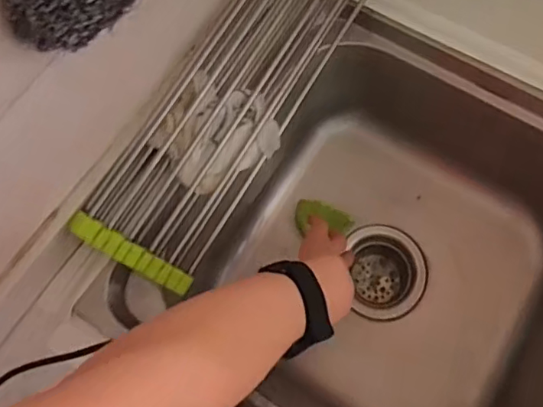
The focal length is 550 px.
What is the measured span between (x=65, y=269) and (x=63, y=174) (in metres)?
0.097

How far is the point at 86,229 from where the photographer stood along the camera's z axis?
44.7 centimetres

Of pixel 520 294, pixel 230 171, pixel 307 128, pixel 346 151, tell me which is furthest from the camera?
pixel 346 151

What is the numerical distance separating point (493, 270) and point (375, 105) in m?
0.263

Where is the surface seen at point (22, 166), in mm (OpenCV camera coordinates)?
(-180, -29, 410)

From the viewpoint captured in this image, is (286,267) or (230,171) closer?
(286,267)

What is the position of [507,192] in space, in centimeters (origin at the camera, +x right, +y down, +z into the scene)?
(32.0, -1.6, 72.4)

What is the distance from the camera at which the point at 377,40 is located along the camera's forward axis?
1.872ft

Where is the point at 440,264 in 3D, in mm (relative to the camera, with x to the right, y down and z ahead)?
(199, 69, 645)

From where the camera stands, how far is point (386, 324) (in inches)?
24.94

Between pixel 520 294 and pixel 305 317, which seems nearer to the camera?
pixel 305 317

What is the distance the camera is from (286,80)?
0.494 metres

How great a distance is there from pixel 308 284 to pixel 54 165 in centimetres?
21.9

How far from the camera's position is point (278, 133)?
492mm

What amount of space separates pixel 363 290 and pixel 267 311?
372 mm

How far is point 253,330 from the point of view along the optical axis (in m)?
0.332

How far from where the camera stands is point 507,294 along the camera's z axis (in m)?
0.612

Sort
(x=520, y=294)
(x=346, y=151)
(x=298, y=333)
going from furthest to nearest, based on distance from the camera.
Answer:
(x=346, y=151)
(x=520, y=294)
(x=298, y=333)

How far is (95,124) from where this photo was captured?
1.470 feet

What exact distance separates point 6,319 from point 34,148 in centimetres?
15.6

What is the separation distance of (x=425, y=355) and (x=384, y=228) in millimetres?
148

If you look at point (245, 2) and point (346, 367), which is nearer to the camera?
point (245, 2)

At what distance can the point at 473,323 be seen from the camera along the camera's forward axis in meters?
0.615
